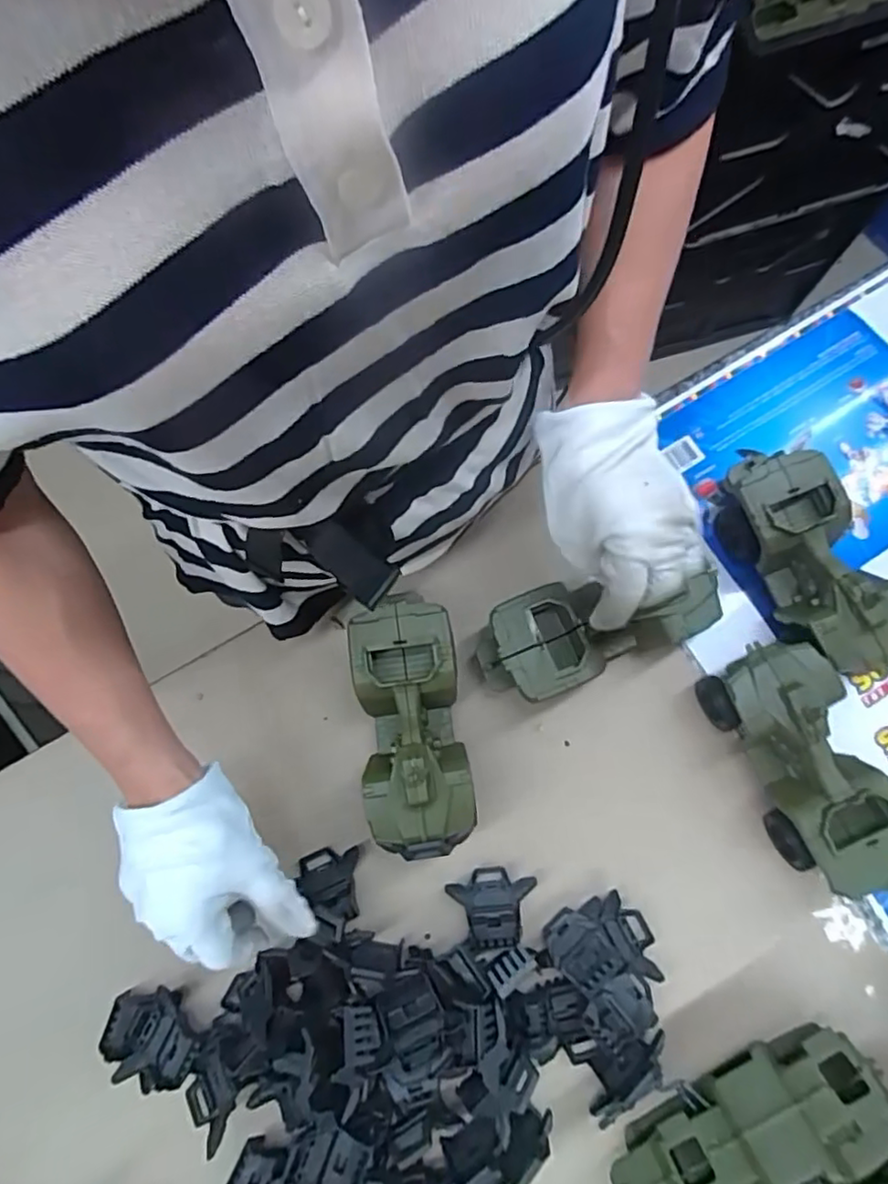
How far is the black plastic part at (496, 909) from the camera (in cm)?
48.6
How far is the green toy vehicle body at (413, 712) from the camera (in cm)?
48.3
